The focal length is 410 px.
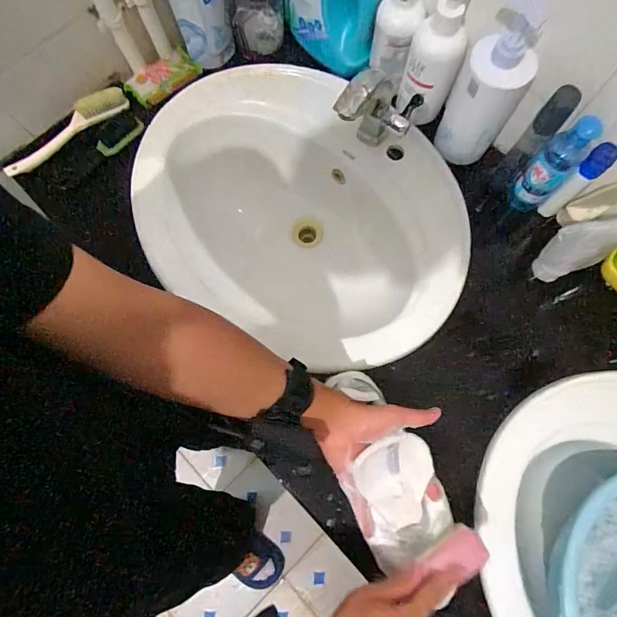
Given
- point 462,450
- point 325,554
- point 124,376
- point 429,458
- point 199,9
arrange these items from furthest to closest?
point 325,554
point 462,450
point 199,9
point 429,458
point 124,376

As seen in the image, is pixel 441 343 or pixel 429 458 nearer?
pixel 429 458

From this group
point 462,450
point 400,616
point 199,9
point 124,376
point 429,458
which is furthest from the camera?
point 462,450

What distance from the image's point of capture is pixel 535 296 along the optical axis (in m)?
0.712

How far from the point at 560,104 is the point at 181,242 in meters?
0.551

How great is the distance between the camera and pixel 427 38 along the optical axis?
546 millimetres

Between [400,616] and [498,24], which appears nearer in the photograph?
[400,616]

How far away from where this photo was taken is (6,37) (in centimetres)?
57.0

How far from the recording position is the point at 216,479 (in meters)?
1.251

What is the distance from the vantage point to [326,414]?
17.22 inches

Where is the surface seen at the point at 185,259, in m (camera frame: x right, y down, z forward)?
(-0.197, -0.078, 0.657)

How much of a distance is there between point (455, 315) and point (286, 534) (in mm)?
862

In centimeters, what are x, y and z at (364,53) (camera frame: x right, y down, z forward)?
(8.8, -40.0, 64.5)

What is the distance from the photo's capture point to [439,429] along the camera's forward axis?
2.557 feet

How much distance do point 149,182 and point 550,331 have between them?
704mm

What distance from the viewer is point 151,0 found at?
62.7 cm

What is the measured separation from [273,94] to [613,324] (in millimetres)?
661

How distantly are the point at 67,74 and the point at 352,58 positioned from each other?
17.77 inches

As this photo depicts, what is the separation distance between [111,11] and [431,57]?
475mm

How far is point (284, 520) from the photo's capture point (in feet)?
4.059

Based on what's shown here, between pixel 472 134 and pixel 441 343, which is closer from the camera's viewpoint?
pixel 472 134

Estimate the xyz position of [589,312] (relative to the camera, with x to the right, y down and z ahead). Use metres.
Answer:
(0.458, 0.007, 0.669)

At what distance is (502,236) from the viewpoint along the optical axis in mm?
700
